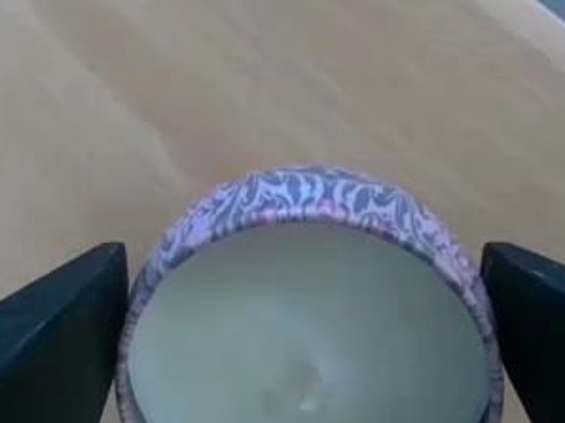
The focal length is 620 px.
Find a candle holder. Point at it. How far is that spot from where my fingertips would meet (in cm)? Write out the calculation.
Where the fingertips would meet: at (317, 264), depth: about 10.9 cm
Candle holder: at (291, 222), depth: about 8.8 cm
Forward = object depth - fingertip depth = 8.8 - 10.9 = -2.1 cm
Right of the fingertips: about -0.6 cm
Down from the fingertips: about -0.9 cm
Straight-line distance = sqrt(forward^2 + right^2 + down^2) = sqrt((-2.1)^2 + (-0.6)^2 + (-0.9)^2) = 2.4 cm
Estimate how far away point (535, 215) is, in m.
0.124
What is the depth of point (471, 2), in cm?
12.4
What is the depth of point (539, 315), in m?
0.089
